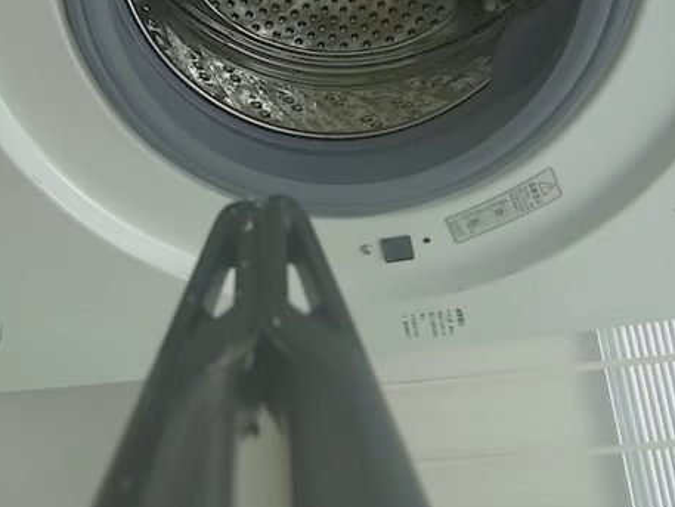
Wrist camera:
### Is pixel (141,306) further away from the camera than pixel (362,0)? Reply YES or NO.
NO

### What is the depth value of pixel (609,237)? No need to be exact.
Around 21 in

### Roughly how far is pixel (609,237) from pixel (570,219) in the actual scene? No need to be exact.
Around 1 in

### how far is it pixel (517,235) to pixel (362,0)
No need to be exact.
Around 16 in

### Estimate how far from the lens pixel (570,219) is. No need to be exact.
Around 21 in

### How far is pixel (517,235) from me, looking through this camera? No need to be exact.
Around 22 in

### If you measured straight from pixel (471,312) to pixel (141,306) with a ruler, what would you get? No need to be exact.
Around 10 in

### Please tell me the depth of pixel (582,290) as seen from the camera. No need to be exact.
Around 22 in

